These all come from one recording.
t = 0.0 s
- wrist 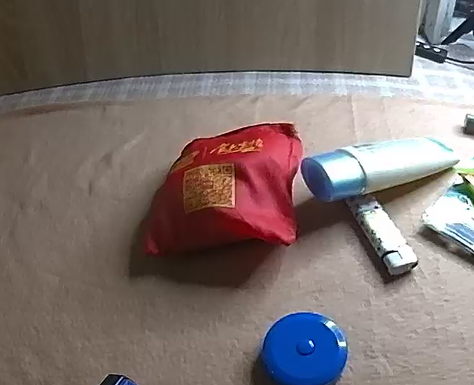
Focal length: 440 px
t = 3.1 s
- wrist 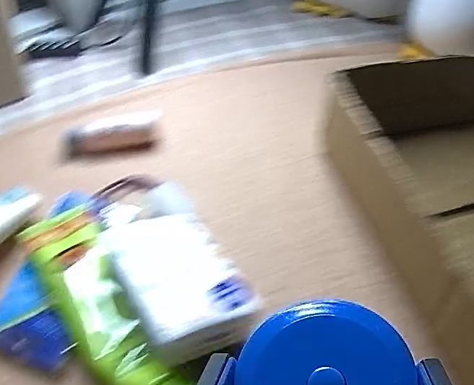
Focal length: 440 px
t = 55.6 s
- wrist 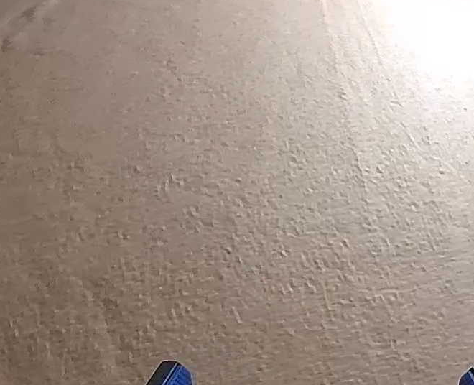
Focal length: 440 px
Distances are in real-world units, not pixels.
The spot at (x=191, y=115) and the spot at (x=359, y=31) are 159 millimetres apart.
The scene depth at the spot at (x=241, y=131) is 239 millimetres.
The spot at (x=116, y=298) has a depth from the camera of 179 millimetres.
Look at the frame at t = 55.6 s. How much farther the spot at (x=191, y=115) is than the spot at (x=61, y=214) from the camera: 43 millimetres.
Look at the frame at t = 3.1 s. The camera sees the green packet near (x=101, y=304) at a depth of 217 millimetres.
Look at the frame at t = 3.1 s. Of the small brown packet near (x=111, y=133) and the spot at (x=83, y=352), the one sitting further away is the small brown packet near (x=111, y=133).
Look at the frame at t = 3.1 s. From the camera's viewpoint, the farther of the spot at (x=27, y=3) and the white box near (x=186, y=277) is the spot at (x=27, y=3).
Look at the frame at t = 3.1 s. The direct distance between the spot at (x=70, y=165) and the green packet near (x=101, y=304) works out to 134 millimetres.
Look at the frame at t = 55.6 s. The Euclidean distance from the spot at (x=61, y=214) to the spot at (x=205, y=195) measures 71 millimetres.
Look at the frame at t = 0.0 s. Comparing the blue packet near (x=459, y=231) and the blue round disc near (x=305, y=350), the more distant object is the blue packet.
